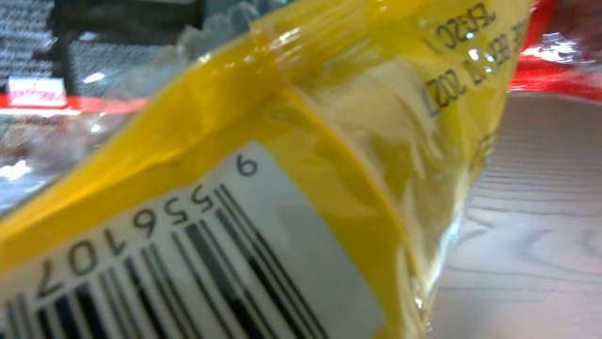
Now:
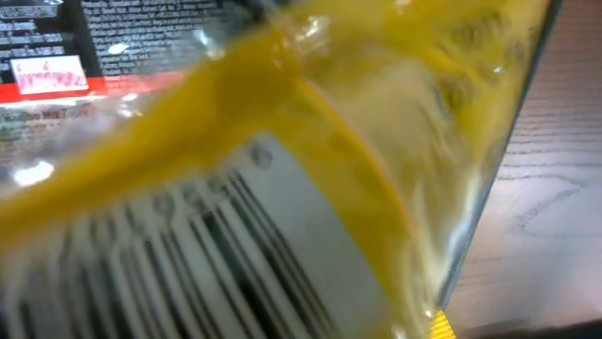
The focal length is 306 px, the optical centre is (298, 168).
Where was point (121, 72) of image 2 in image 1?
[95, 94]
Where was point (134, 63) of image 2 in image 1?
[107, 88]
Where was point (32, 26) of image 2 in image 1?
[30, 55]
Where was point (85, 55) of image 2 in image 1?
[68, 78]
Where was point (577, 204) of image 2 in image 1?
[488, 244]
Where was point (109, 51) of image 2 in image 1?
[88, 78]
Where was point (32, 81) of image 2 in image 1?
[22, 94]
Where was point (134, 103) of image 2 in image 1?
[103, 120]
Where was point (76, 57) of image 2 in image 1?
[61, 80]
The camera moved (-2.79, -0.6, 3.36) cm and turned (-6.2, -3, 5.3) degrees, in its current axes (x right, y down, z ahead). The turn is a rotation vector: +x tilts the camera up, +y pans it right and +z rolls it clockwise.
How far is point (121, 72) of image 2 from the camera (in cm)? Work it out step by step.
Match in image 1: (95, 94)
Lens distortion: small
Without the rotation = (95, 94) rotated by (6.2, 3, -5.3) degrees = (105, 80)
Disparity in x = 105 - 121 = -16 px
Pixels from centre = 105 - 298 = -193 px
Depth = (focal length * move right - pixels from centre * move ahead) / disparity = (306 * (-2.79) - (-193) * 3.36) / (-16) = (-853.74 - (-648.48)) / (-16) = -205.26 / (-16) = 12.8 cm
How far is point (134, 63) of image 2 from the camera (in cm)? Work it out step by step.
Match in image 1: (107, 88)
Lens distortion: small
Without the rotation = (107, 88) rotated by (6.2, 3, -5.3) degrees = (115, 72)
Disparity in x = 115 - 134 = -19 px
Pixels from centre = 115 - 298 = -183 px
Depth = (focal length * move right - pixels from centre * move ahead) / disparity = (306 * (-2.79) - (-183) * 3.36) / (-19) = (-853.74 - (-614.88)) / (-19) = -238.86 / (-19) = 12.6 cm
